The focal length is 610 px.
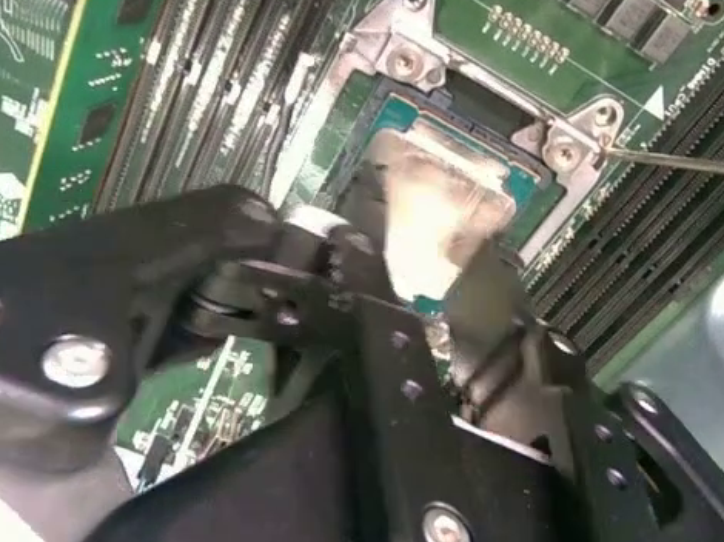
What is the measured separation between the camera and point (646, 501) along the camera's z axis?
82mm

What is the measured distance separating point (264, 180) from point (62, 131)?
5.1cm

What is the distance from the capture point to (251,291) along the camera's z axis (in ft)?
0.316

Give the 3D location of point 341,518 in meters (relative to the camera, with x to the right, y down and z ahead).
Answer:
(-0.002, 0.027, 0.065)

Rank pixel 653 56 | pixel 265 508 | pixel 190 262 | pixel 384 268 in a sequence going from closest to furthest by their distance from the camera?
pixel 265 508 → pixel 190 262 → pixel 384 268 → pixel 653 56

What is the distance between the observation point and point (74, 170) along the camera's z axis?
14.5 cm

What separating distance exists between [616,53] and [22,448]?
143 millimetres

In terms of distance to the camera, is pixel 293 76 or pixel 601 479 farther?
pixel 293 76

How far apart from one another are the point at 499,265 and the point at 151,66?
0.096m

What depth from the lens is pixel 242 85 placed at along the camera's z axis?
15.1cm

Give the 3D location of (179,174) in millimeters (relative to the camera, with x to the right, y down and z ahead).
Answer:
(-49, -26, 165)

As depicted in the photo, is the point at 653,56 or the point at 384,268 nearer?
the point at 384,268

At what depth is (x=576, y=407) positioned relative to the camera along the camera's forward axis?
98 millimetres

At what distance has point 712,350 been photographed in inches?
6.73

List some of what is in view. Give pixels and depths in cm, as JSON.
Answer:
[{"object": "cpu", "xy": [435, 207], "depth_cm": 16.0}]

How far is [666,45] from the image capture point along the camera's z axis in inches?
5.35

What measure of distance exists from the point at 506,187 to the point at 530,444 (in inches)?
3.01

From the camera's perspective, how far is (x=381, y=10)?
0.458ft
